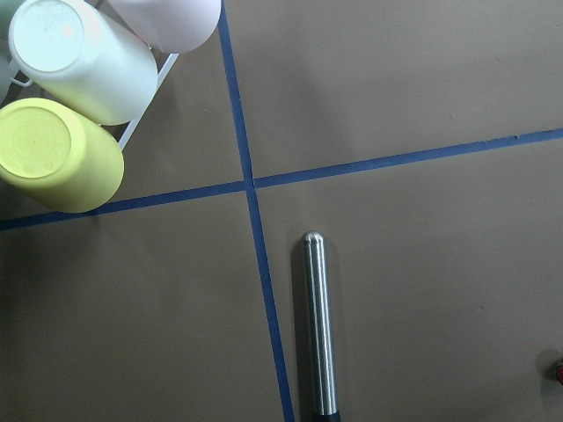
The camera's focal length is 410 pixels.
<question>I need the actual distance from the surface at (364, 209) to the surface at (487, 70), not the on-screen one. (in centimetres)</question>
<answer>Around 18.0 centimetres.</answer>
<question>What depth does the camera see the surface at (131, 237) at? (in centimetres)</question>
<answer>Around 40.1 centimetres.</answer>
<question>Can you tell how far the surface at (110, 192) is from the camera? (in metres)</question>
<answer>Close to 0.313 metres.</answer>
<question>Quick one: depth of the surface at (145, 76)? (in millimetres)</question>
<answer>I'd say 299 millimetres.</answer>
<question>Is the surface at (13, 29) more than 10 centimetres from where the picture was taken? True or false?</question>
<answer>true</answer>
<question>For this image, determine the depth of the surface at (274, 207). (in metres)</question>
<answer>Approximately 0.401 metres.</answer>
